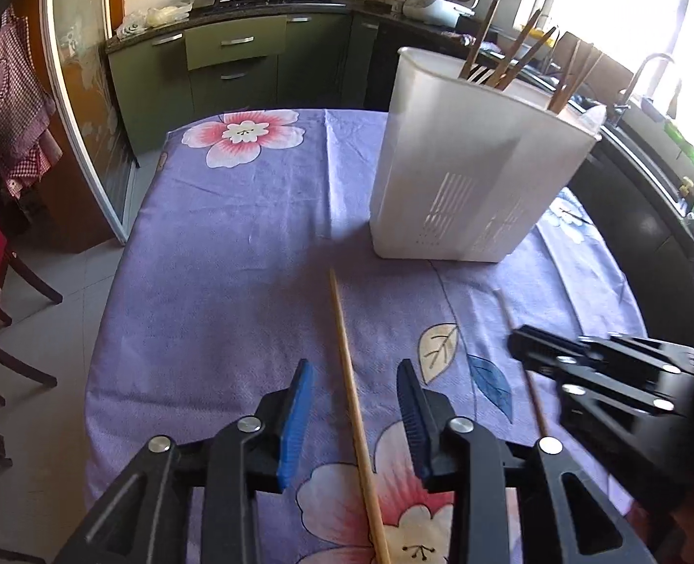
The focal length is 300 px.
Question: Under 10 cm from the camera, the white holder @ x=474, y=169?
Answer: nope

Question: Check whether the camera can see a pale chopstick.
Answer: yep

Question: Point to a darker stick.
Answer: x=535, y=405

Question: From where this photo was taken, how far away is point x=556, y=122, in centimetres? Tell me briefly.
Answer: In this image, the depth of point x=556, y=122 is roughly 12.8 cm.

Question: Figure out whether point x=275, y=268 or point x=204, y=373 is nearer the camera. Tell me briefly.
Answer: Of the two, point x=204, y=373 and point x=275, y=268, the one nearest the camera is point x=204, y=373.

